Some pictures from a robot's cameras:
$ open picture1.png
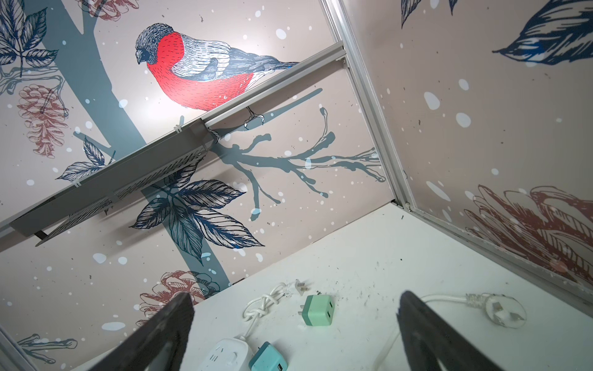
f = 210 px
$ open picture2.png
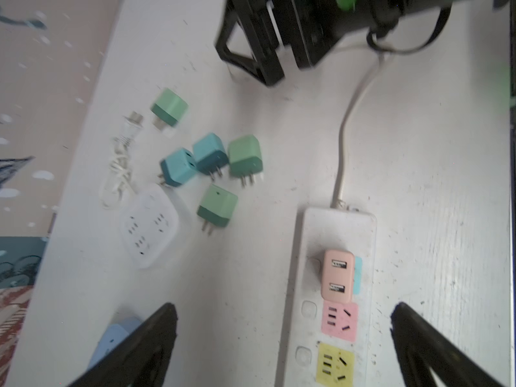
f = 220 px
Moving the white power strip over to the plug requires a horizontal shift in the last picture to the right.
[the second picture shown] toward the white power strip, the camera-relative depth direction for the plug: farther
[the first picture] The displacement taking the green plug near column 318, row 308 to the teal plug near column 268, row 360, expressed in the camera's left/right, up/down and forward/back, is 7.8 cm left, 4.8 cm down and 4.2 cm back.
